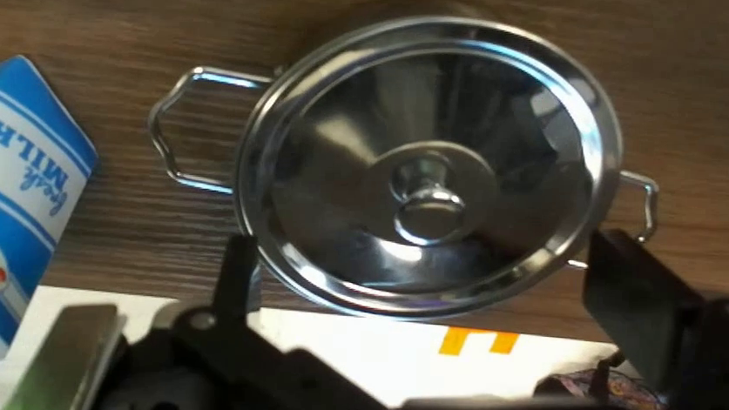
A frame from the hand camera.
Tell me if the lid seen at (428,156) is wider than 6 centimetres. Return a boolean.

true

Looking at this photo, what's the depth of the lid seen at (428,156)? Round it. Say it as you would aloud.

seventeen centimetres

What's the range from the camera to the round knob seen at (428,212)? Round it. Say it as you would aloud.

eighteen centimetres

